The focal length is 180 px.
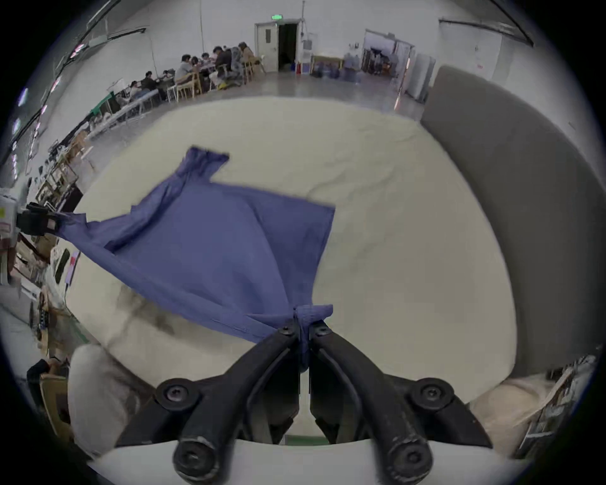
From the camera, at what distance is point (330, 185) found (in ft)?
1.461

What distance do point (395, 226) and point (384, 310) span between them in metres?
0.202

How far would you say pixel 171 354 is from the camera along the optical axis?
22.4cm

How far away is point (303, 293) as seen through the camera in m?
0.299

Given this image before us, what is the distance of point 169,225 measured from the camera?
0.909ft

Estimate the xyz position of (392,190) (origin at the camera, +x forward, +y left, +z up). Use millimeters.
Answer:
(454, -254, 147)

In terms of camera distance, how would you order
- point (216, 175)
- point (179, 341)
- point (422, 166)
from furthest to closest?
1. point (422, 166)
2. point (216, 175)
3. point (179, 341)

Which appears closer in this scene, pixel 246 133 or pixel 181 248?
pixel 181 248

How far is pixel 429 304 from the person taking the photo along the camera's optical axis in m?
0.293

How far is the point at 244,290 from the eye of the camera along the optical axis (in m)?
0.283

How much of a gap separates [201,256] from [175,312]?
0.462ft

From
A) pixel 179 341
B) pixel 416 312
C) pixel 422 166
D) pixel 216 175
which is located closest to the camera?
pixel 179 341

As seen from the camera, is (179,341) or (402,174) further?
(402,174)

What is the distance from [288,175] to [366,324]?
15.62 inches

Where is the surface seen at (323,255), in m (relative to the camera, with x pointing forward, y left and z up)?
(0.330, -0.038, -0.024)

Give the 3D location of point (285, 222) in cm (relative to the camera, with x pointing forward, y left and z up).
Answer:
(30.6, 3.0, 3.5)

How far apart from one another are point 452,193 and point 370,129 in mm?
451

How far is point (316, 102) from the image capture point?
2.797 ft

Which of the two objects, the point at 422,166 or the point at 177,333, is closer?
the point at 177,333

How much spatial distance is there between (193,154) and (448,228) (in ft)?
2.733

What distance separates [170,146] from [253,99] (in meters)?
0.646

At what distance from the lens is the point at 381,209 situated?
41.3cm

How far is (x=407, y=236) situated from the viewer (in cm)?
37.6
